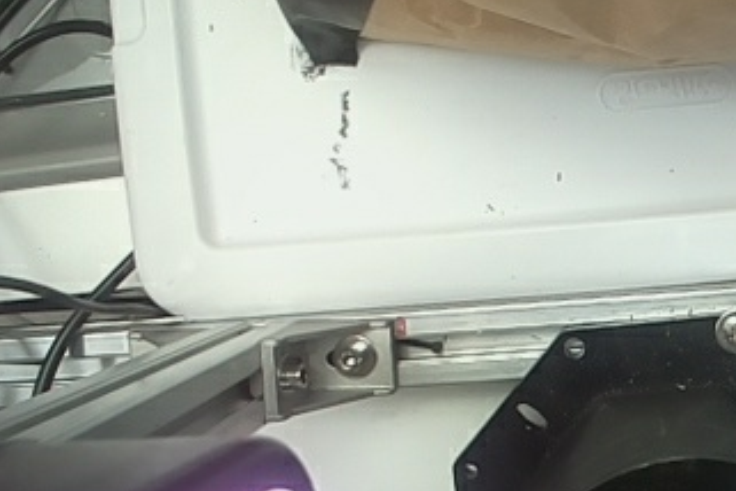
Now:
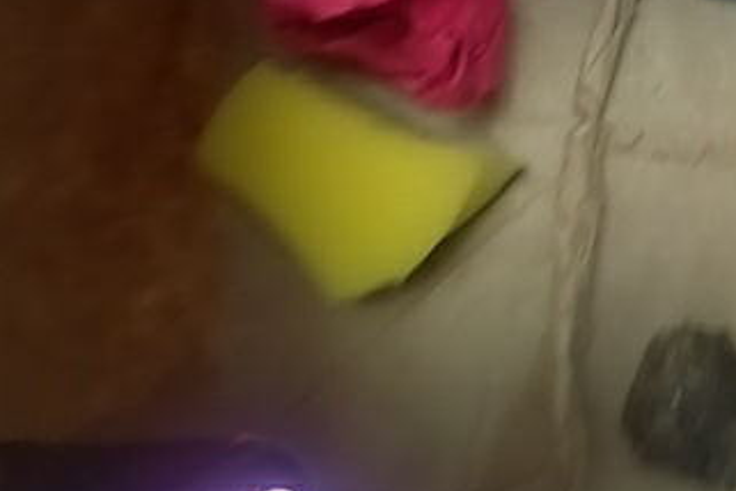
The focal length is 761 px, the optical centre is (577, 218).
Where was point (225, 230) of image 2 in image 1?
out of view
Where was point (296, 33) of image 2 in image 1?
out of view
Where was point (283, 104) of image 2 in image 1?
out of view
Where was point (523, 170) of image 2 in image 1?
out of view
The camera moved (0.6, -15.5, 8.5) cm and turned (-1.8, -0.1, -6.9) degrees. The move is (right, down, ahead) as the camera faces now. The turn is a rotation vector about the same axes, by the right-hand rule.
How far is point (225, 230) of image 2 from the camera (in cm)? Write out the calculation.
In image 1: out of view, so can't triangulate
Depth by eye: about 18.7 cm
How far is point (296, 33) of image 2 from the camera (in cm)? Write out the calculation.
In image 1: out of view, so can't triangulate
Depth by eye: about 16.3 cm
